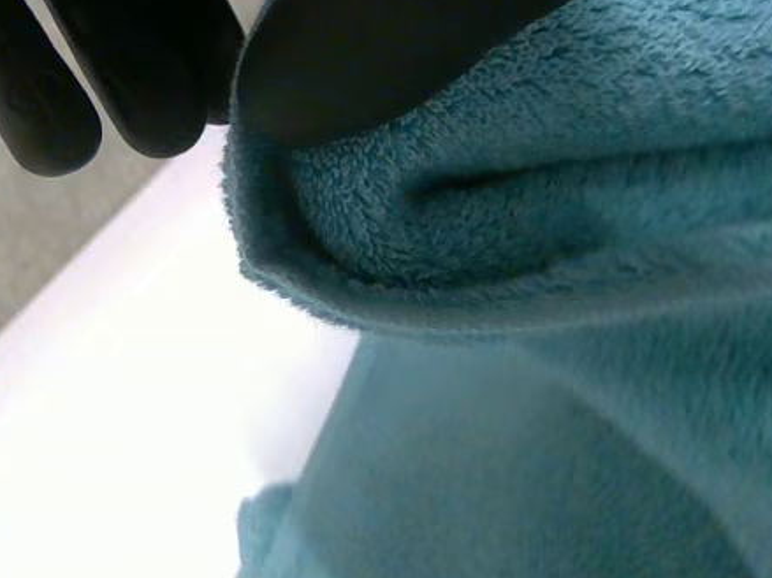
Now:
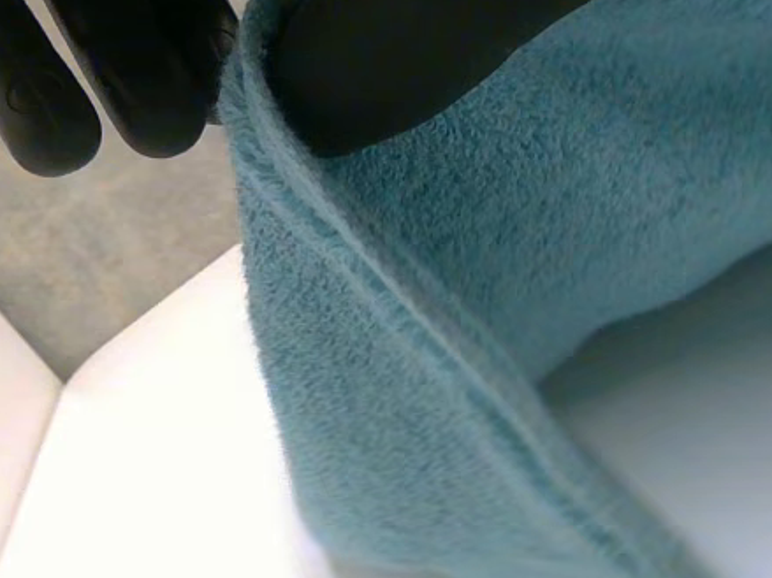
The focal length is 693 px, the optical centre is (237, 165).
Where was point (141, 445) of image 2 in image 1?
out of view
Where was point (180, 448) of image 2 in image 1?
out of view
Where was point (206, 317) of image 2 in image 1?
out of view
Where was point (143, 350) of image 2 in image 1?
out of view
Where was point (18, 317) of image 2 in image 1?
out of view
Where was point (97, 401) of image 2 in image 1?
out of view
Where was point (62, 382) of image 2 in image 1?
out of view
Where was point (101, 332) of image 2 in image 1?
out of view
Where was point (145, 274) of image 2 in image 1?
out of view
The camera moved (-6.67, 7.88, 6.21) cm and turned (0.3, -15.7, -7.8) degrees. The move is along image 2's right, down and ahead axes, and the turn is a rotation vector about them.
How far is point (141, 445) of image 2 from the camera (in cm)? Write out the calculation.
In image 1: out of view, so can't triangulate
Depth by eye ~ 42.5 cm
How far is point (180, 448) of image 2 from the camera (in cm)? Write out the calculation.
In image 1: out of view, so can't triangulate
Depth by eye ~ 38.6 cm
